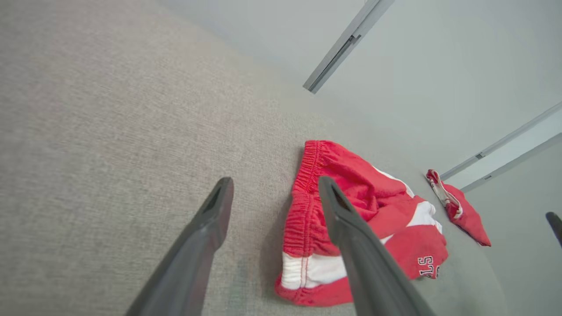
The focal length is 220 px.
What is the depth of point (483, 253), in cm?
50.6
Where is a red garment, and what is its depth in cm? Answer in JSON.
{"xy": [463, 214], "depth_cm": 47.0}
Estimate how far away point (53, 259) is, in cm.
10.5
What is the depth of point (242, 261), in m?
0.160
